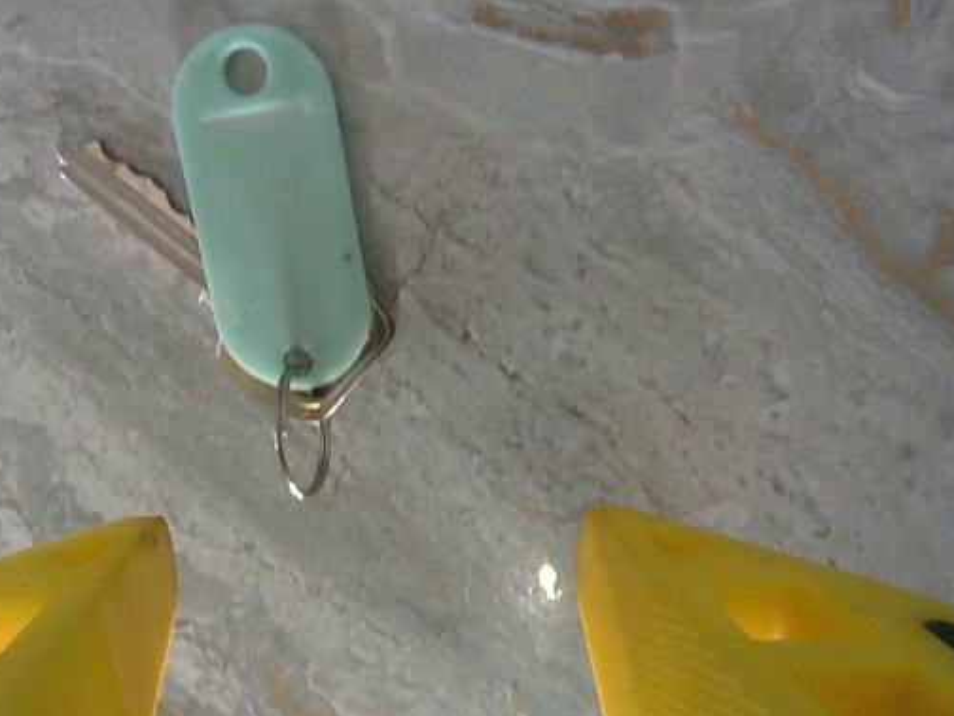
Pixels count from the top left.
Straight-line check: does the tag seen at column 267, row 139 lie more than 3 cm from the fingertips? Answer yes or no.
Yes.
Does shifting the gripper rightward move it away from the key seen at column 271, row 203? Answer yes or no.
Yes.
If the gripper moves 1 cm straight forward, do its fingertips undershoot the position level with the key seen at column 271, row 203? Answer yes or no.
Yes.
